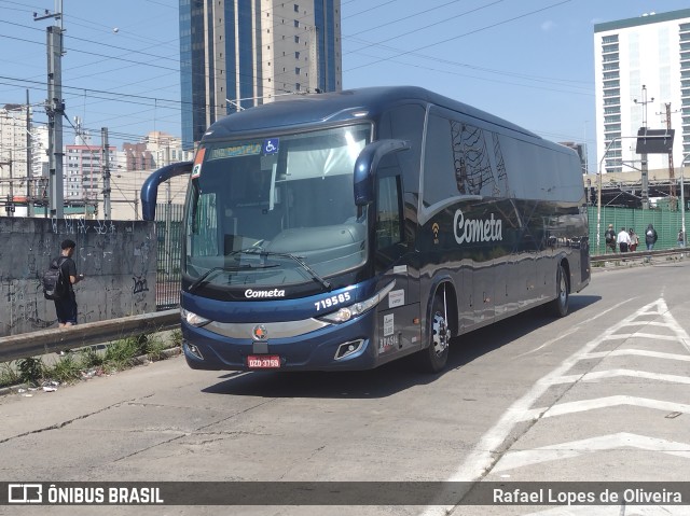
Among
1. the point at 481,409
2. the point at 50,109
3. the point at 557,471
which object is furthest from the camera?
the point at 50,109

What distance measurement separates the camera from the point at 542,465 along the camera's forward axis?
643 cm

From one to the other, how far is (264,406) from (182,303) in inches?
64.1

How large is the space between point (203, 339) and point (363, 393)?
1907mm

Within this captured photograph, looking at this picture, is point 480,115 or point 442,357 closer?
point 442,357

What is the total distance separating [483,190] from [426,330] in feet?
11.0

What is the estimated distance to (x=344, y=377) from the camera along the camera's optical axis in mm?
10867

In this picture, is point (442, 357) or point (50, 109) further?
point (50, 109)

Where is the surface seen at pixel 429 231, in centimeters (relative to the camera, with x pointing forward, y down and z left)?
(1052, -33, -104)

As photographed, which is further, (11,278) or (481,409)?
(11,278)

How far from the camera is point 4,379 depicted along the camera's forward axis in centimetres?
1048

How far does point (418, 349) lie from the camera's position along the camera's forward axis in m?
10.1

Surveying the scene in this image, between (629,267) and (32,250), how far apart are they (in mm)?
29204

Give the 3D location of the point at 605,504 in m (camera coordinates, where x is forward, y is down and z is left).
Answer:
(5.52, 1.59, -1.68)

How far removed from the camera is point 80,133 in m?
42.2

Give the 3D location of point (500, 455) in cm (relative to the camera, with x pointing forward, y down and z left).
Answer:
(679, 156, -123)

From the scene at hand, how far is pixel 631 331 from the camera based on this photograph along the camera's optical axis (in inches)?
563

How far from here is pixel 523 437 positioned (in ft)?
24.1

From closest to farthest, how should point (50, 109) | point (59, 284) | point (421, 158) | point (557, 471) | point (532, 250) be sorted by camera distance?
point (557, 471) → point (421, 158) → point (59, 284) → point (532, 250) → point (50, 109)

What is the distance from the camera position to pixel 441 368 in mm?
10914

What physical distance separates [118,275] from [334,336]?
942cm

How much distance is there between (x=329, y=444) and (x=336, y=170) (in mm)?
3180

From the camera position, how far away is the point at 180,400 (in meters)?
9.59
